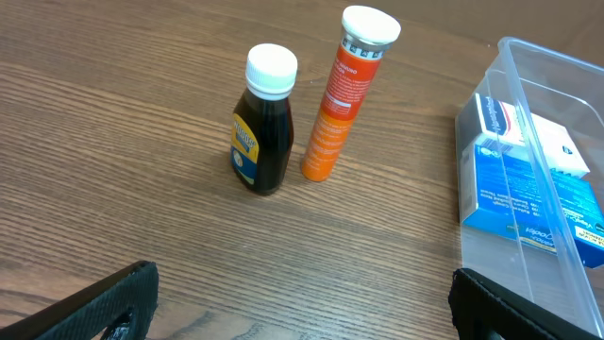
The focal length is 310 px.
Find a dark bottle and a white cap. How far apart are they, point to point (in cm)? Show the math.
Dark bottle: pixel (262, 127), depth ≈ 19.9 cm
White cap: pixel (271, 70), depth ≈ 17.2 cm
Difference in the image plane ≈ 2.9 cm
Depth difference = 19.9 − 17.2 = 2.7 cm
Distance = √(difference in the image plane² + depth difference²) = √(2.9² + 2.7²) = 4.0 cm
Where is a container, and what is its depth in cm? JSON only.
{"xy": [538, 79], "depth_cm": 32.5}
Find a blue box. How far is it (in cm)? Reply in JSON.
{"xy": [487, 215], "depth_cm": 25.2}
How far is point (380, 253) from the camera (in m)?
0.241
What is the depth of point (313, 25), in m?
0.452
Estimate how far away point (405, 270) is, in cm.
23.6
